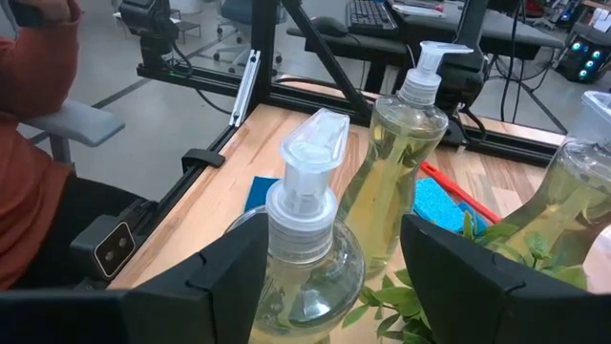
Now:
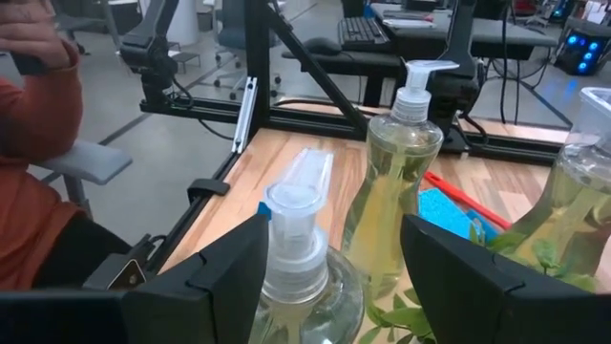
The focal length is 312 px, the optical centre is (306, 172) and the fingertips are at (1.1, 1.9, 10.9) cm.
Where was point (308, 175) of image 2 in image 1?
[323, 135]
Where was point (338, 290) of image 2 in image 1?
[339, 259]
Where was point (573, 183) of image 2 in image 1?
[571, 180]
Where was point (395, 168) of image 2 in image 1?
[397, 151]
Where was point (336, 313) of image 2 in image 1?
[334, 281]
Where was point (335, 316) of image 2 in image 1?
[333, 284]
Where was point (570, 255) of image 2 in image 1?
[559, 250]
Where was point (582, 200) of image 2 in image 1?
[577, 198]
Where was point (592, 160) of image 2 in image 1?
[593, 158]
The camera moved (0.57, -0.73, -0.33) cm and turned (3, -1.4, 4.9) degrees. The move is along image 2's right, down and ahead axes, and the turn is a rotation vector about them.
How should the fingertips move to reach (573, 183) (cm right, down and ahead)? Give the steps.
Match in image 1: (571, 180)
Lens distortion: small
Without the rotation = (571, 180) rotated by (-3, 1.4, -4.9) degrees = (585, 173)
Parallax in x = 585 - 573 = 12 px
Pixels from centre = 585 - 306 = 279 px
Depth = (focal length × move right - pixels from centre × move ahead) / parallax = (312 × 0.57 - 279 × (-0.33)) / 12 = (177.84 - (-92.07)) / 12 = 269.91 / 12 = 22.5 cm
Right of the camera ≈ 19.5 cm
Down from the camera ≈ 0.9 cm
Offset = (right, down, depth) - fingertips = (19.5, 0.9, 22.5) - (1.1, 1.9, 10.9) = (18.4, -1.0, 11.6) cm
Between the fingers? no
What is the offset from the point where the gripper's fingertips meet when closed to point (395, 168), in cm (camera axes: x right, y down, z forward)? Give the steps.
Match in image 1: (397, 151)
Lens distortion: small
Without the rotation = (397, 151) rotated by (-3, 1.4, -4.9) degrees = (404, 159)
Parallax in x = 404 - 395 = 9 px, too small to triangulate
Depth ≈ 26.3 cm
Right of the camera = (x - centre x) × depth / focal length = (395 - 306) × 26.3 / 312 = 7.5 cm
Down from the camera = (y - centre y) × depth / focal length = (168 - 172) × 26.3 / 312 = -0.3 cm
Offset = (right, down, depth) - fingertips = (7.5, -0.3, 26.3) - (1.1, 1.9, 10.9) = (6.4, -2.2, 15.4) cm
Between the fingers? no
